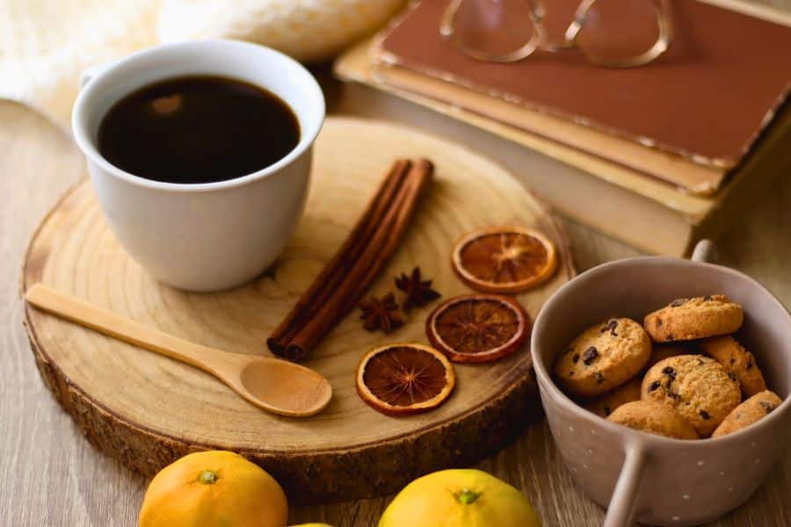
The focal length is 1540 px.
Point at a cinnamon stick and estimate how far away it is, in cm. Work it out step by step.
Location: (366, 264)
Opposite edges: (297, 359), (432, 166)
Span in pixels = sqrt((432 - 297)**2 + (359 - 166)**2) = 236 px
Real span ~ 10.4 cm
Distance from the camera = focal length * real span / span in pixels = 1540 * 10.4 / 236 = 67.9 cm
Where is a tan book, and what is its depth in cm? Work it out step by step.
Location: (561, 131)
Opposite edges: (373, 68), (719, 184)
Span in pixels = sqrt((719 - 373)**2 + (184 - 68)**2) = 365 px
Real span ~ 17.1 cm
Distance from the camera = focal length * real span / span in pixels = 1540 * 17.1 / 365 = 72.1 cm
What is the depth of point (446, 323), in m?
0.65
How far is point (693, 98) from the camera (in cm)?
72.2
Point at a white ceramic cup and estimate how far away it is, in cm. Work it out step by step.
Location: (207, 210)
Opposite edges: (195, 41), (209, 289)
Span in pixels = sqrt((209 - 195)**2 + (289 - 41)**2) = 248 px
Real span ~ 10.3 cm
Distance from the camera = focal length * real span / span in pixels = 1540 * 10.3 / 248 = 64.0 cm
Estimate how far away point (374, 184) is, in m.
0.73
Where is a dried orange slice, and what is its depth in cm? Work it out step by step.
Location: (504, 259)
Opposite edges: (453, 261), (556, 257)
Span in pixels = sqrt((556 - 453)**2 + (261 - 257)**2) = 103 px
Real span ~ 4.6 cm
Distance from the camera = focal length * real span / span in pixels = 1540 * 4.6 / 103 = 68.8 cm
